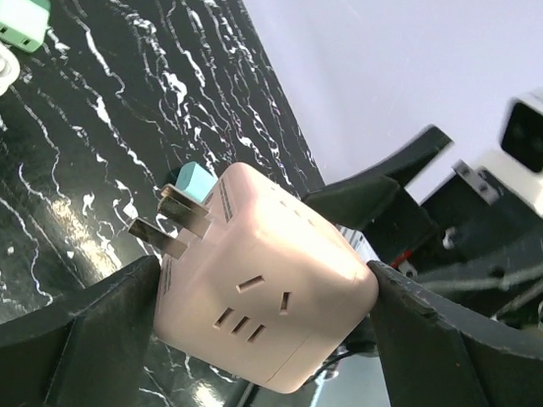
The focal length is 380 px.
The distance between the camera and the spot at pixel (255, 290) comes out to 11.4 cm.
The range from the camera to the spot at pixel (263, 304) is 11.6 cm.
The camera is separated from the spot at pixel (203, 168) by 51.2 cm.
